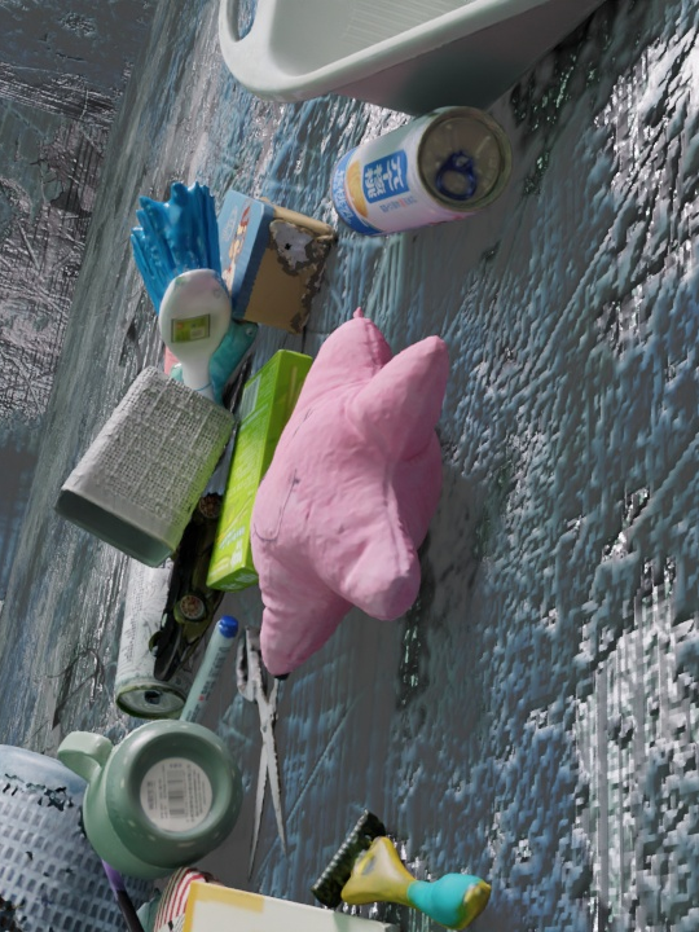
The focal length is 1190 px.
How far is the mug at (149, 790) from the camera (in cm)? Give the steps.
Endpoints: (59, 760), (234, 761)
Physical size: about 10.6 cm
Apparent size = sqrt((234 - 59)^2 + (761 - 760)^2) = 175 px
Depth = focal length * physical size / apparent size = 1190 * 10.6 / 175 = 72.1 cm
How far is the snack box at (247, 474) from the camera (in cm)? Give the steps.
Endpoints: (284, 349), (222, 591)
Physical size: about 17.2 cm
Apparent size = sqrt((284 - 222)^2 + (591 - 349)^2) = 250 px
Depth = focal length * physical size / apparent size = 1190 * 17.2 / 250 = 81.9 cm
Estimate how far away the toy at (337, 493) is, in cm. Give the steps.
Endpoints: (361, 310), (282, 676)
Physical size: about 18.2 cm
Apparent size = sqrt((361 - 282)^2 + (676 - 310)^2) = 374 px
Depth = focal length * physical size / apparent size = 1190 * 18.2 / 374 = 57.9 cm
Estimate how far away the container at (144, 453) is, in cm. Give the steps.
Endpoints: (193, 390), (104, 541)
Physical size: about 12.8 cm
Apparent size = sqrt((193 - 104)^2 + (541 - 390)^2) = 175 px
Depth = focal length * physical size / apparent size = 1190 * 12.8 / 175 = 87.0 cm
